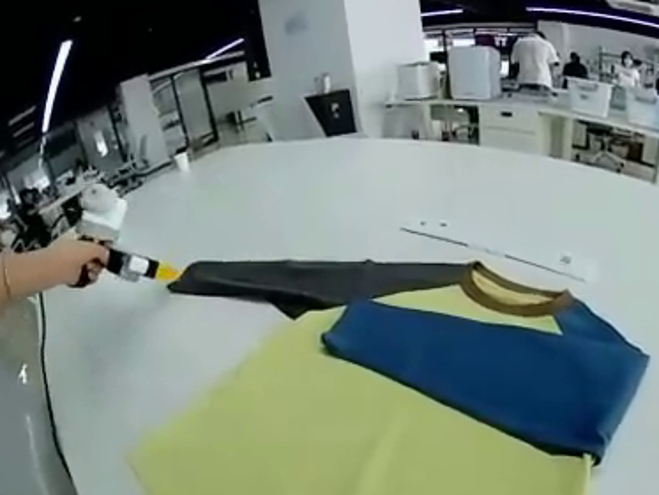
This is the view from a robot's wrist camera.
Judging from the image, how far is the spot at pixel (543, 237) from the spot at pixel (624, 66)? Give it in cm. Return JSON.
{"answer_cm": 606.3}
Check whether the distance from the camera to the spot at pixel (516, 389) exceeds 50 centimeters. Return JSON.
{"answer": false}
Please tell me whether the spot at pixel (196, 170) or the spot at pixel (612, 356) is farther from the camera. Return JSON.
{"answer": "spot at pixel (196, 170)"}
Is the spot at pixel (322, 384) more than 45 centimeters from where the picture was taken? Return JSON.
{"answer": false}
Going by depth from the camera, is the spot at pixel (545, 444) the nearer one relative to the spot at pixel (543, 237)? Return JSON.
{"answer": true}
